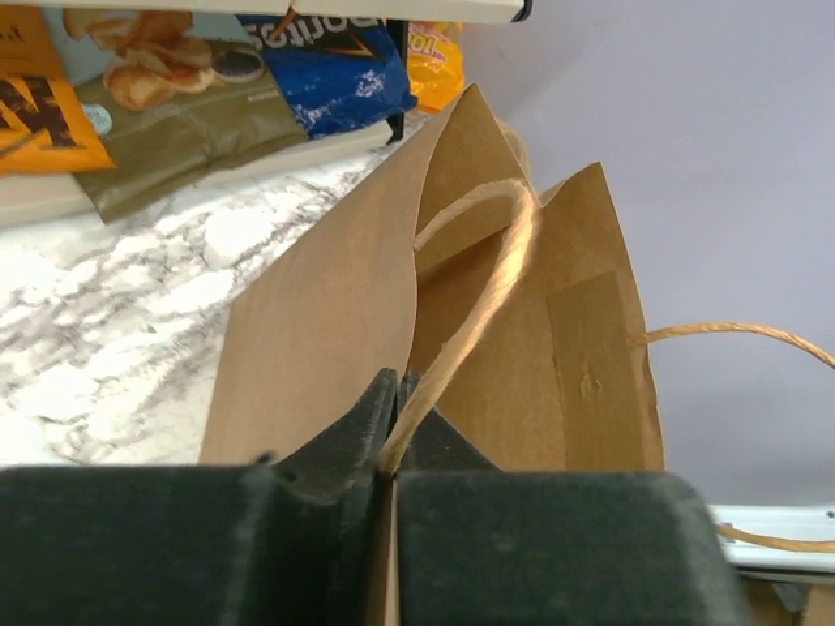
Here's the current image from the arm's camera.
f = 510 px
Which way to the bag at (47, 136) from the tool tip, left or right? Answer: For the bag at (47, 136), it's left.
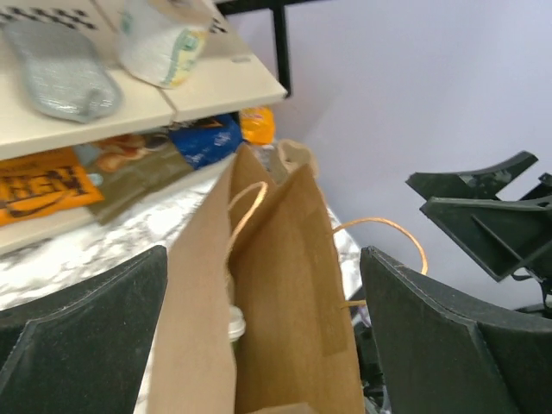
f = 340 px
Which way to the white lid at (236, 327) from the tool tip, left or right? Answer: For the white lid at (236, 327), it's left.
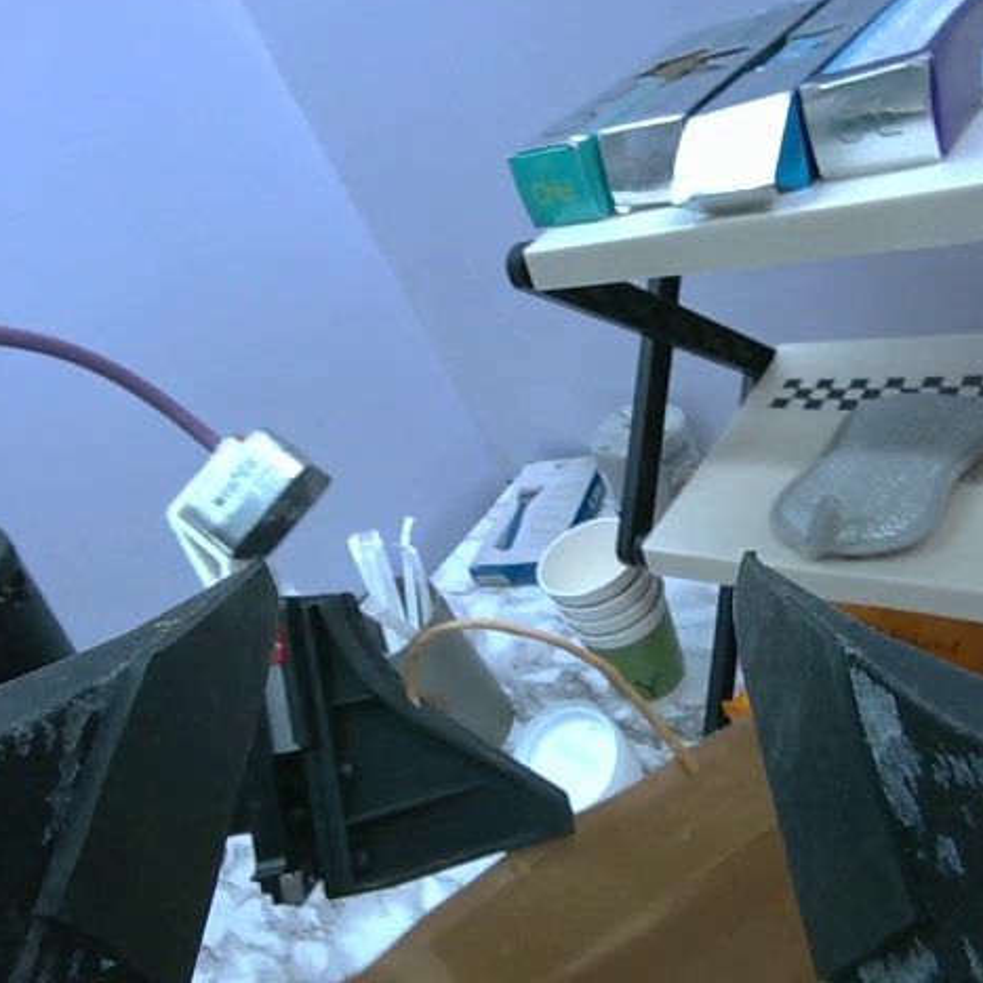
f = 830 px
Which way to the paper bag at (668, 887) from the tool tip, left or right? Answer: For the paper bag, it's right.
